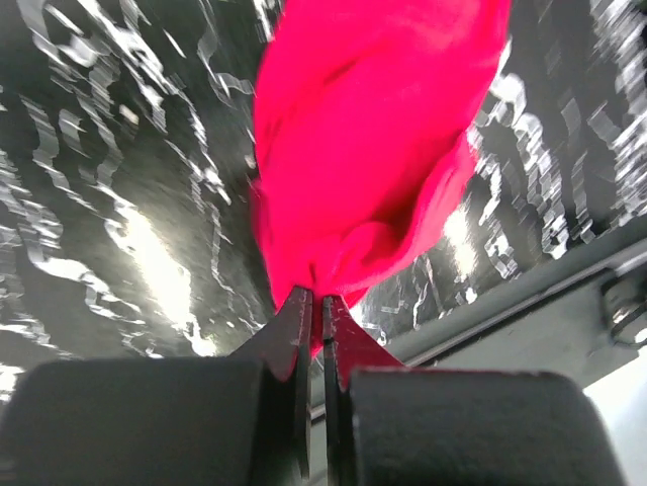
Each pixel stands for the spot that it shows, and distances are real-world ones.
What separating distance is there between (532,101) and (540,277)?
0.565 feet

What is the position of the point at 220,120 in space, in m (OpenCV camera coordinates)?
(-0.079, -0.095, 0.298)

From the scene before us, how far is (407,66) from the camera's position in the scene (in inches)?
12.00

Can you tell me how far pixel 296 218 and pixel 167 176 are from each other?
0.10 meters

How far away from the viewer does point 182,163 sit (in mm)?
297

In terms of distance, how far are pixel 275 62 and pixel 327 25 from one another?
0.05 metres

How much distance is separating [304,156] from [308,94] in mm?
48

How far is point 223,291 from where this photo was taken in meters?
0.32

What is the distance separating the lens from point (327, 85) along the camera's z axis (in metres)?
0.30

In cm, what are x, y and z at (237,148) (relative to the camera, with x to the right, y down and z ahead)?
(-6.8, -7.6, 30.4)

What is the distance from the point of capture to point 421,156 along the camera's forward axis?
309 mm

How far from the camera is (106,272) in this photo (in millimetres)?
298

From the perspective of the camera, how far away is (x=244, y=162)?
0.31 metres

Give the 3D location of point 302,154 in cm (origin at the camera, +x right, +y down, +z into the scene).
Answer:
(-1.7, -6.9, 29.5)

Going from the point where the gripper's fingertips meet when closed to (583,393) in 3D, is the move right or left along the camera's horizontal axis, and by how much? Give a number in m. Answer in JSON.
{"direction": "right", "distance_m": 0.023}

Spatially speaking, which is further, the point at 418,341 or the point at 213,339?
the point at 418,341

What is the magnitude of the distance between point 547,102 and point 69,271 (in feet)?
1.42

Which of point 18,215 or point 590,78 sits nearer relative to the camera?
point 18,215

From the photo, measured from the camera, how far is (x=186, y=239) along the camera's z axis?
30.7 centimetres

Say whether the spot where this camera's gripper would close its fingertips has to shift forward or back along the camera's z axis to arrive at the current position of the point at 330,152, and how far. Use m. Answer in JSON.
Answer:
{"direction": "forward", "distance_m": 0.148}

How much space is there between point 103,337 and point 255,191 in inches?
6.47

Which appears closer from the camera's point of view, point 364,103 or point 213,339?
point 364,103

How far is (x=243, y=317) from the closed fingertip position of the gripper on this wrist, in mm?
196

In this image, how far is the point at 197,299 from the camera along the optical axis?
0.32 m

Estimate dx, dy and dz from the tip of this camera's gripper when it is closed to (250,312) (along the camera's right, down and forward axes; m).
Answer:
(-0.061, 0.036, 0.181)
